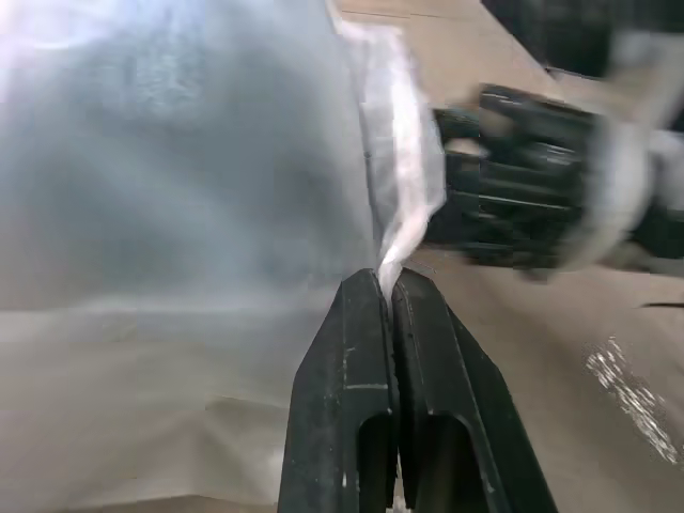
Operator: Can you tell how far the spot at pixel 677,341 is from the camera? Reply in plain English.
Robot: From the lens, the spot at pixel 677,341 is about 31.1 centimeters away.
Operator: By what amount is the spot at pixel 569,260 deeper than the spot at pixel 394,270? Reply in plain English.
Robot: The offset in depth of the spot at pixel 569,260 relative to the spot at pixel 394,270 is 6.0 centimeters.
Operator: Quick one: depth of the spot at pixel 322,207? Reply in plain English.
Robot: The spot at pixel 322,207 lies at roughly 10.3 centimeters from the camera.
